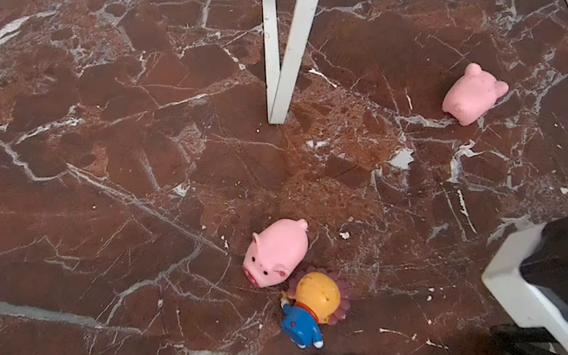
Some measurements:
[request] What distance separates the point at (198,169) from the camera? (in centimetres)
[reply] roughly 32.0 centimetres
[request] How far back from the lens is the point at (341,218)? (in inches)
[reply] roughly 12.7 inches
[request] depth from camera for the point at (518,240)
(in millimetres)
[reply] roughly 200 millimetres
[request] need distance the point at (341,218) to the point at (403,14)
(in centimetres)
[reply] roughly 20.7 centimetres
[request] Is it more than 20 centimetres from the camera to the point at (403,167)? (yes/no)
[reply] yes
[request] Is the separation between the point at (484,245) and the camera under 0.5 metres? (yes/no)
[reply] yes
